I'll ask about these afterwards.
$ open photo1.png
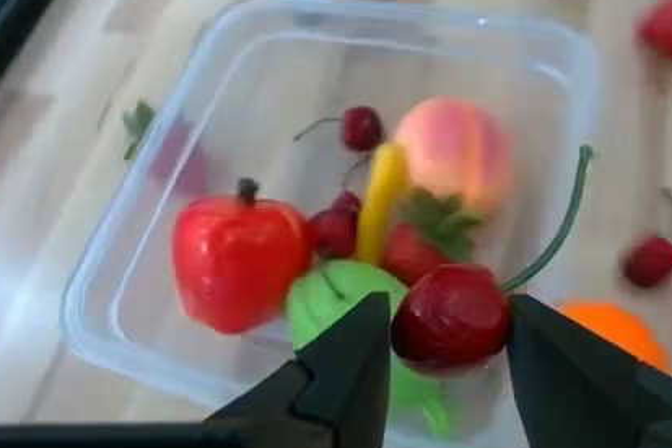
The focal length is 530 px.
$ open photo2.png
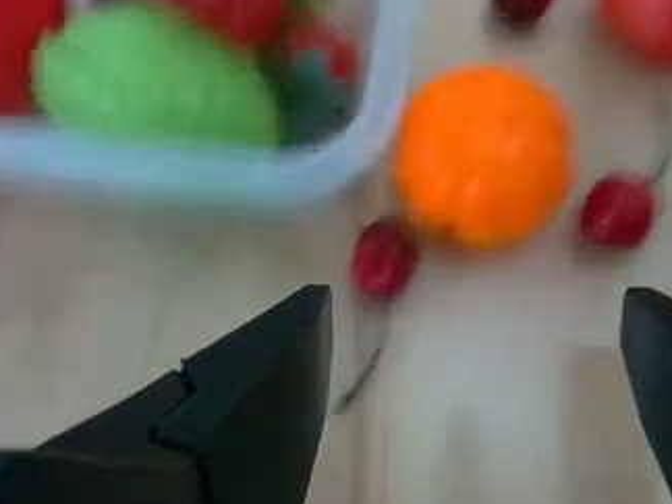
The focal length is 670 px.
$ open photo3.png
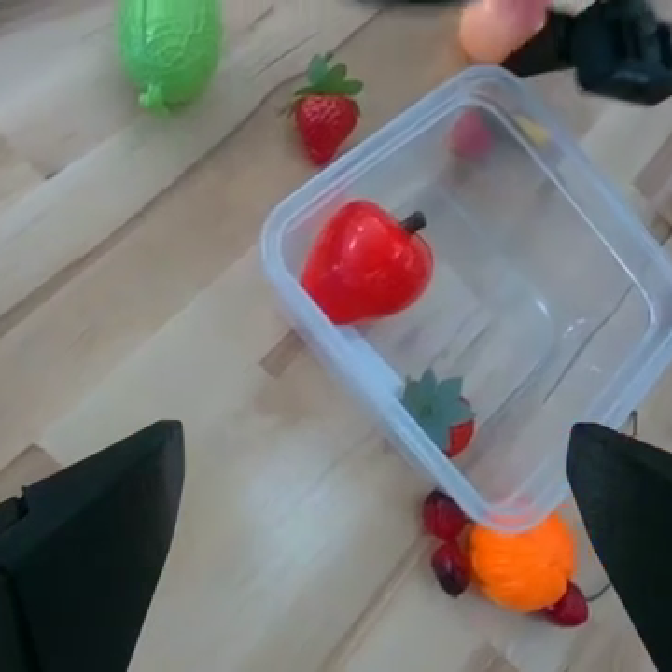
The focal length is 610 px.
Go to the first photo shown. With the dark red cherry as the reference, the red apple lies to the left in the picture.
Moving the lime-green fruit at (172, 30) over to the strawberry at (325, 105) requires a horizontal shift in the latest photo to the right.
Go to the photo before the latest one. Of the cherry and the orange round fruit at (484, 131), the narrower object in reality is the cherry.
